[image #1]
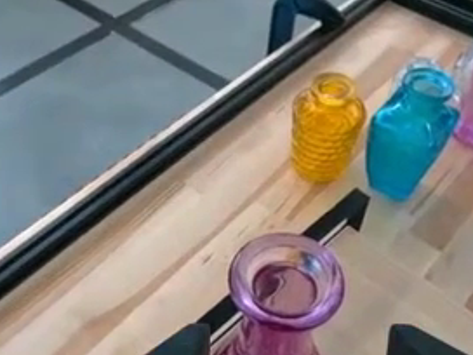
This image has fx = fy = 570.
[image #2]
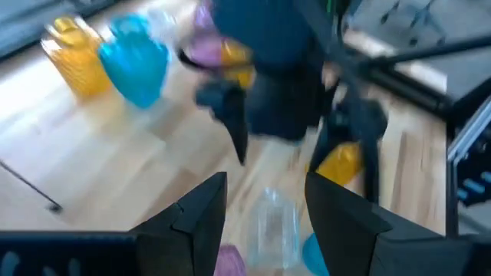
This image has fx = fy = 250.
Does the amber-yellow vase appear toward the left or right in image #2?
left
